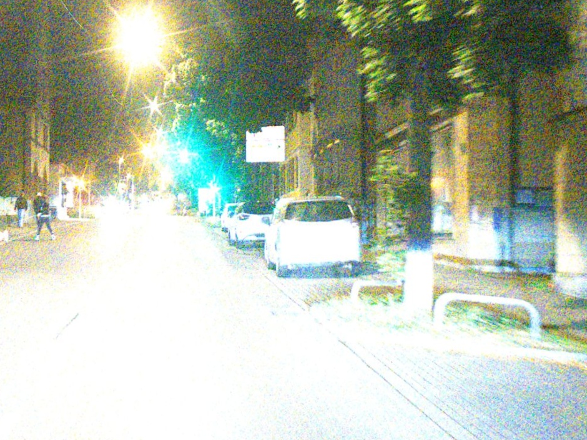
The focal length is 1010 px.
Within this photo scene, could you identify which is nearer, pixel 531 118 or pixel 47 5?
pixel 531 118

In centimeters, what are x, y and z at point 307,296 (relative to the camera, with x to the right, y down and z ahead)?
(22, 119, 1649)

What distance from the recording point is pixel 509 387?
8560 mm

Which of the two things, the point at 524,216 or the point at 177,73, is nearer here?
the point at 524,216

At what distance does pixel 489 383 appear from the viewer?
871 centimetres

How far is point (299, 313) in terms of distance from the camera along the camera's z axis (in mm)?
13876

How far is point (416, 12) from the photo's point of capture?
1153cm

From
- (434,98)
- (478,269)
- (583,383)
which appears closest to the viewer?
(583,383)

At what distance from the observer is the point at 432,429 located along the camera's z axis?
7.02m

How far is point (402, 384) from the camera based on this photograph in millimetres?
8576

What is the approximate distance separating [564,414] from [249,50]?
31315 millimetres

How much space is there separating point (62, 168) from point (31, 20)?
52.3 feet

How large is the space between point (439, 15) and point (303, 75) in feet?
113

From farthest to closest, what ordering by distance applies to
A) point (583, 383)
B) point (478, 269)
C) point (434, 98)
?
point (478, 269)
point (434, 98)
point (583, 383)

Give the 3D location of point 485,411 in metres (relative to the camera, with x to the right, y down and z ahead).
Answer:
(1.40, 1.34, 7.62)

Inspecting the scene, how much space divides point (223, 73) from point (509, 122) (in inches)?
733

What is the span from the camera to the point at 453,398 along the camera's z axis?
8.13 metres

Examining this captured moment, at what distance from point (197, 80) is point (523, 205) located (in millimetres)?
19929

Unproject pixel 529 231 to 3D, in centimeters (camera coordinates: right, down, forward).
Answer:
(485, 22, 2143)

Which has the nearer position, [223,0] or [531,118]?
[531,118]

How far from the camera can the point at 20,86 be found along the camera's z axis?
61057 millimetres

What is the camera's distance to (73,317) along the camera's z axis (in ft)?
42.7

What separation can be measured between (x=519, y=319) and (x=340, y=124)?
26.3 meters
